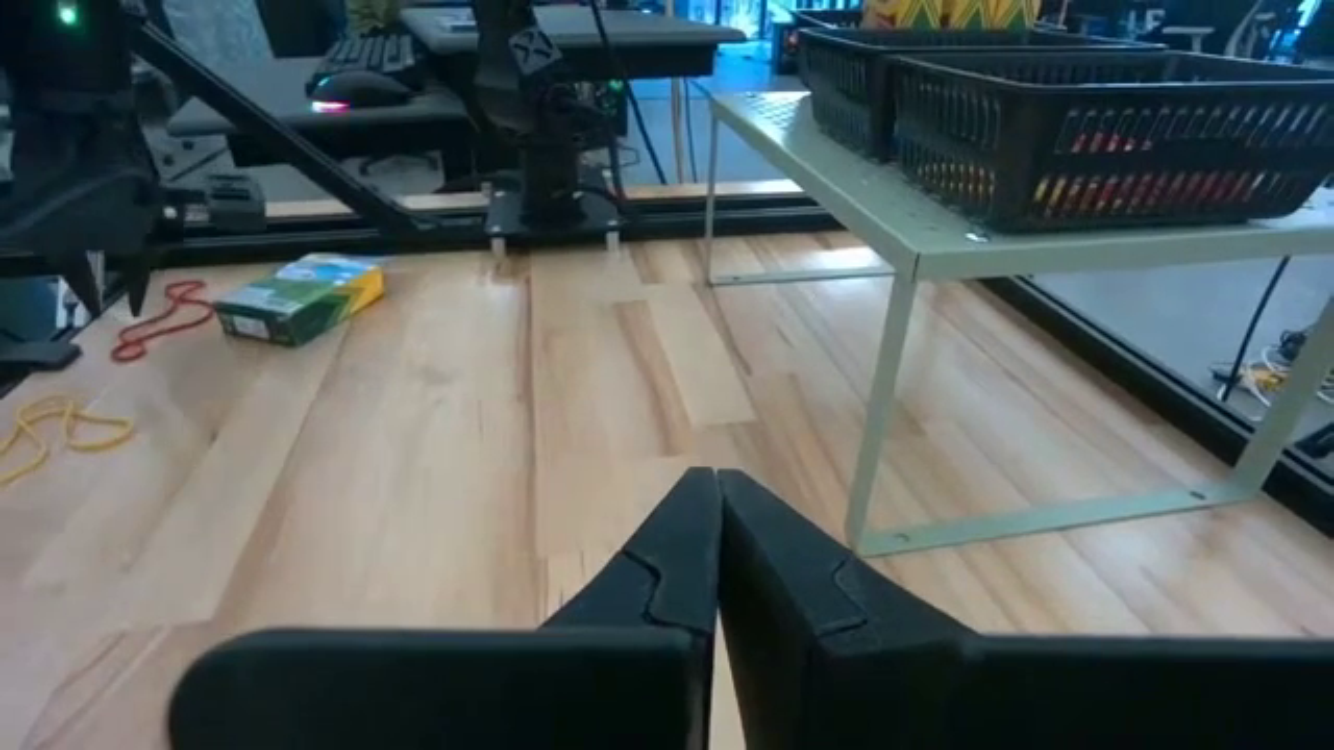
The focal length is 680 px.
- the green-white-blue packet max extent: 116 mm
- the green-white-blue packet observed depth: 494 mm
